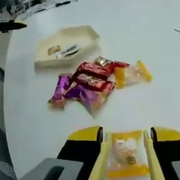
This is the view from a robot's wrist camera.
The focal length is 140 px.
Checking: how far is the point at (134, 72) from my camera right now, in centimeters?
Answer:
Looks like 26.3 cm.
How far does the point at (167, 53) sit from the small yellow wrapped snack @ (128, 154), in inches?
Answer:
It comes to 10.7 in.
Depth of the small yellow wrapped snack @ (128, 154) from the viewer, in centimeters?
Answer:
Estimated at 15.6 cm.
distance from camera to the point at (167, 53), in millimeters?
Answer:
298 mm from the camera.
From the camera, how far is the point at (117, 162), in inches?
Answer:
It's 6.4 in away.
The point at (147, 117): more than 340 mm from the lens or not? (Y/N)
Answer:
N
